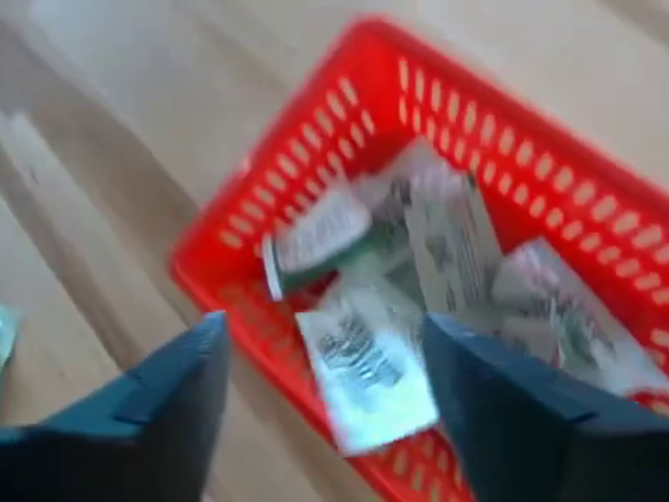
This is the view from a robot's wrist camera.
Measured left/right from the fingertips, the basket at x=388, y=92 sits 2.9cm to the right.
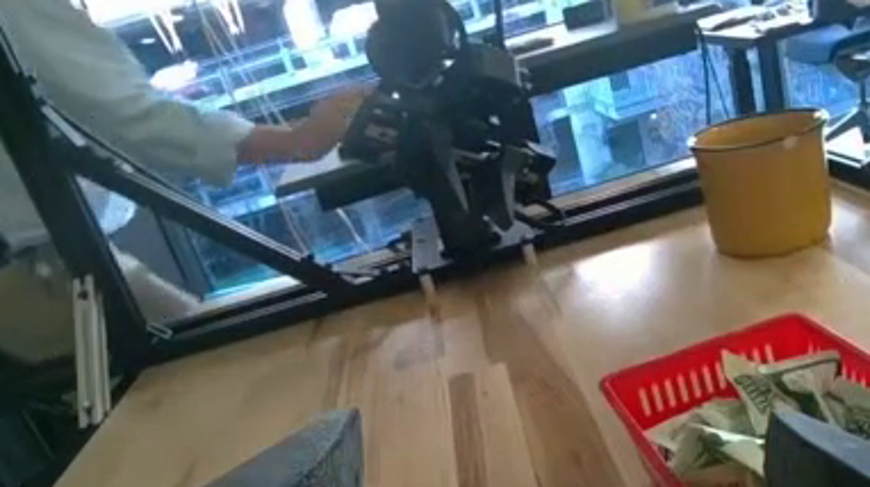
Measured left/right from the fingertips, the basket at x=661, y=388 sits 7.3cm to the right.
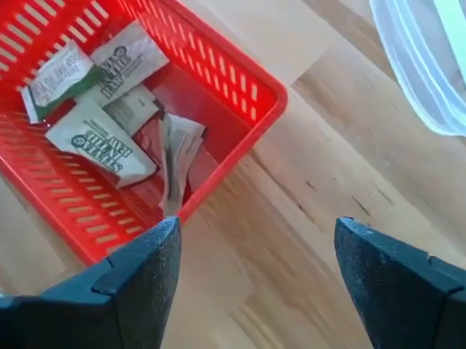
Measured left/right from the fingertips, the packet at x=85, y=135 sits 9.6cm to the left.
